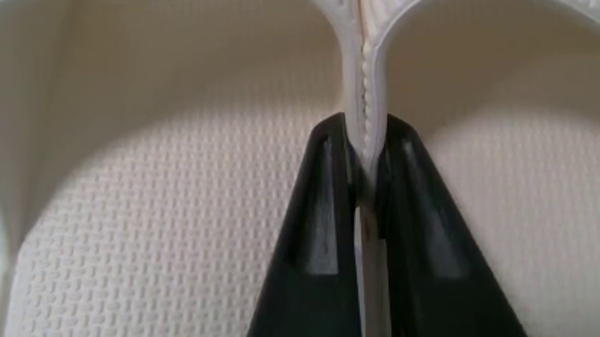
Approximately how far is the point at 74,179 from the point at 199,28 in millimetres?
81

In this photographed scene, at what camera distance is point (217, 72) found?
20.4 centimetres

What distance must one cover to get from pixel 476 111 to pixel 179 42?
0.422 ft

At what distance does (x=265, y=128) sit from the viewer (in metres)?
0.197

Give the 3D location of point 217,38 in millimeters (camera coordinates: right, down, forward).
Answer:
(-35, -56, 204)

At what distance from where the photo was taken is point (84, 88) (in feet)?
0.654

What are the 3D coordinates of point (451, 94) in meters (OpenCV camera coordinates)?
(0.061, -0.030, 0.185)

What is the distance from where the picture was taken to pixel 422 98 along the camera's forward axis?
18.3 centimetres

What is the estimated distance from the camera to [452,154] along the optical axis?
18.0cm

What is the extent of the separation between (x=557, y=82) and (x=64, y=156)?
7.80 inches

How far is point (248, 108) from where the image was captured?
20.0cm

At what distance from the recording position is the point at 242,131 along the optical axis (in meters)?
0.197

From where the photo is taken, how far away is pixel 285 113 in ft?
0.649

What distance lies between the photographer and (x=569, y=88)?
18.4cm

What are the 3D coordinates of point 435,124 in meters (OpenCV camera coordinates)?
(0.053, -0.017, 0.182)
